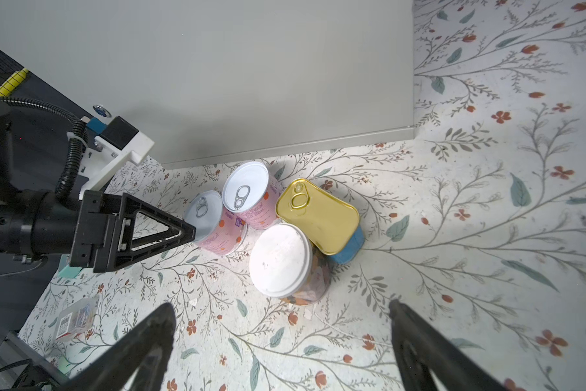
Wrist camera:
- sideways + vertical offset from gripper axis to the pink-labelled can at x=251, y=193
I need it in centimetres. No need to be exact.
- Left by 4 centimetres, then down by 5 centimetres
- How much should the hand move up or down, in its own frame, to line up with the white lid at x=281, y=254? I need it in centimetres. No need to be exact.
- Down by 6 centimetres
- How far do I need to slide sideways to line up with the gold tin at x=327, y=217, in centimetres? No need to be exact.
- Right by 5 centimetres
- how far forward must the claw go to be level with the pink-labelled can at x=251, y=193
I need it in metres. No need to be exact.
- Roughly 0.19 metres
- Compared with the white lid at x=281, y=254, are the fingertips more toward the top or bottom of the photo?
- Bottom
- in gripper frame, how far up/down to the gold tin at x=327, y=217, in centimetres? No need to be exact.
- Down by 4 centimetres
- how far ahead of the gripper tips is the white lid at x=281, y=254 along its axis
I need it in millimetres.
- Roughly 99 millimetres
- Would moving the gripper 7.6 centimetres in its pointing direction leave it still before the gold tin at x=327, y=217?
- Yes
